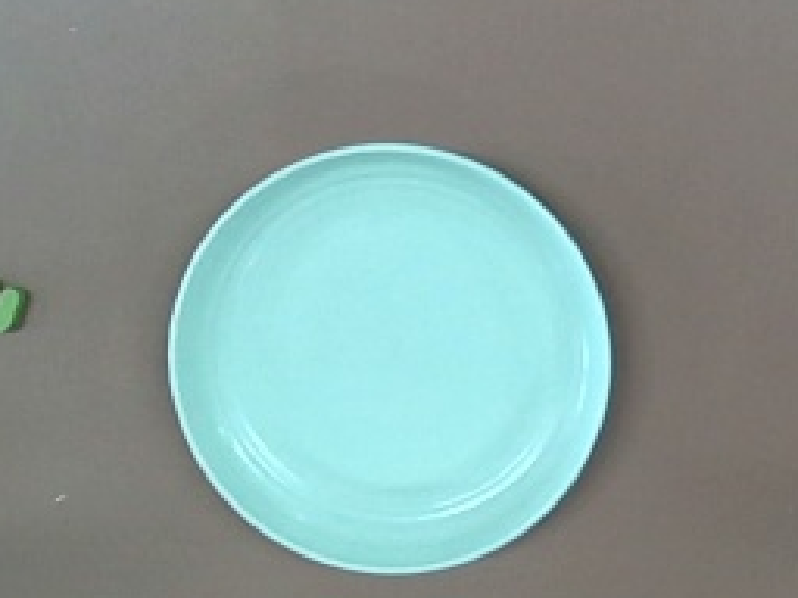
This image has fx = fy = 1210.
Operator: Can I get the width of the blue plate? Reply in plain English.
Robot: The real width of the blue plate is roughly 198 mm.
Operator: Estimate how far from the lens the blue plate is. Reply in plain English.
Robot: In this image, the depth of the blue plate is roughly 560 mm.
